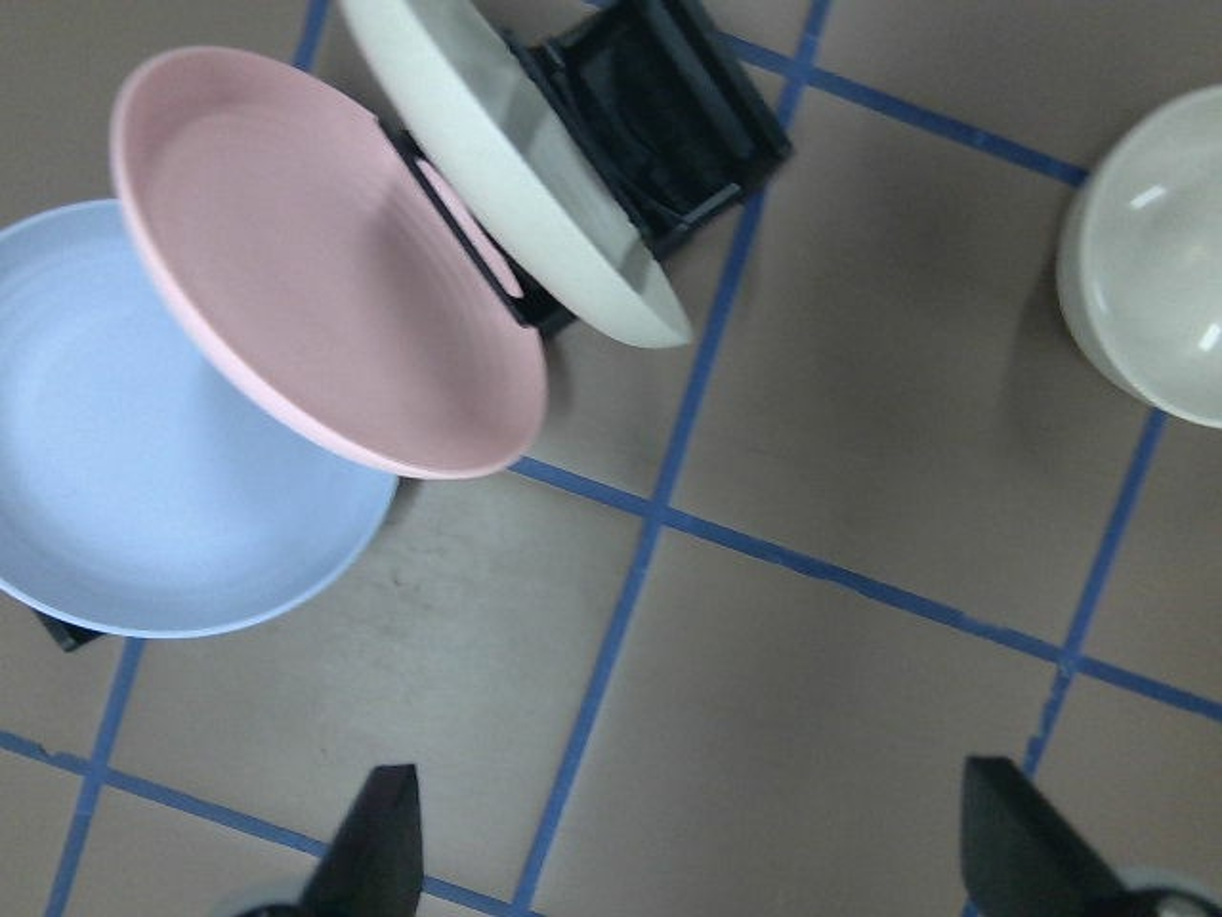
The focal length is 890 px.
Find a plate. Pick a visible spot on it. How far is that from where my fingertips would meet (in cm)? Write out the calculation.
Where the fingertips would meet: at (684, 779), depth: about 16.0 cm
Plate: at (294, 247), depth: about 37.1 cm
Ahead = object depth - fingertip depth = 37.1 - 16.0 = 21.1 cm
Right of the fingertips: about -14.7 cm
Down from the fingertips: about -14.7 cm
Straight-line distance = sqrt(ahead^2 + right^2 + down^2) = sqrt(21.1^2 + (-14.7)^2 + (-14.7)^2) = 29.6 cm
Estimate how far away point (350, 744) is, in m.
0.48
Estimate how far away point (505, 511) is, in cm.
47.3
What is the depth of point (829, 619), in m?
0.48
